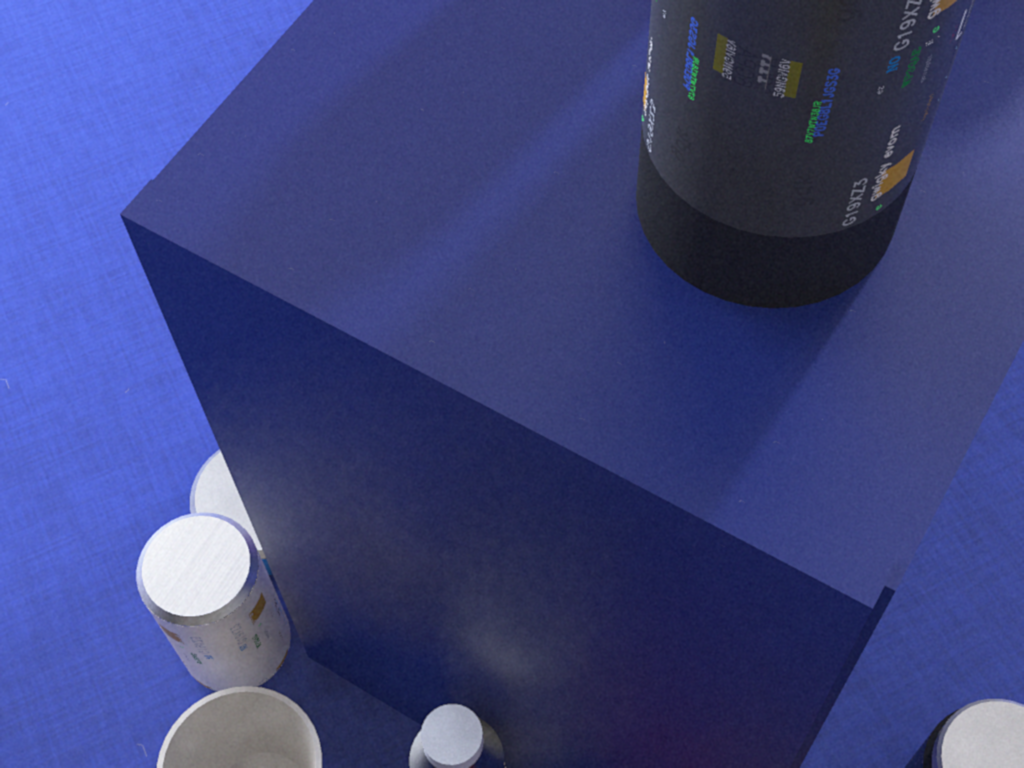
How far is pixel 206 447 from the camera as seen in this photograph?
3.188 ft

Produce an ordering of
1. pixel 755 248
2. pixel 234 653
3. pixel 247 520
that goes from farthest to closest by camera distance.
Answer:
pixel 247 520
pixel 234 653
pixel 755 248

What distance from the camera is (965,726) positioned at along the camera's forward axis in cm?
75.0

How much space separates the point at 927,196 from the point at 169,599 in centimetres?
46.7

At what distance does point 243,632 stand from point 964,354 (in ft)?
1.559

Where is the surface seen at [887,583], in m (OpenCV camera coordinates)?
(0.110, 0.058, 0.434)

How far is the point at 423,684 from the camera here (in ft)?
2.609

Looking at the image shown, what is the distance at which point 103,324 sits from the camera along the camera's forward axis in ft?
3.348

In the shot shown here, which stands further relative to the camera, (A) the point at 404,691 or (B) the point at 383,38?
(A) the point at 404,691

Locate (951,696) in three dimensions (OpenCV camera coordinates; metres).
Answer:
(0.260, 0.185, 0.878)

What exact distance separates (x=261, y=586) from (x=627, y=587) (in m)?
0.342

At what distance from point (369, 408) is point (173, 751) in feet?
1.198

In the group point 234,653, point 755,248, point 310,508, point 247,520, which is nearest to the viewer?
point 755,248

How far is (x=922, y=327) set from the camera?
0.477m

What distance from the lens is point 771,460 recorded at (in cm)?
45.4

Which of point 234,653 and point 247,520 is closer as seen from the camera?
point 234,653

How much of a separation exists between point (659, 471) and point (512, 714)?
325 mm

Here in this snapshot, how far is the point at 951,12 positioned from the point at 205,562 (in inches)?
21.19

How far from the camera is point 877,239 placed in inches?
18.43

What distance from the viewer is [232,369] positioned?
567mm

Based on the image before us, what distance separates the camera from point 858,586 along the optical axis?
43.3 cm

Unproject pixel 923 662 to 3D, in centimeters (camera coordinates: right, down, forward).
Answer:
(24.6, 16.7, 88.9)
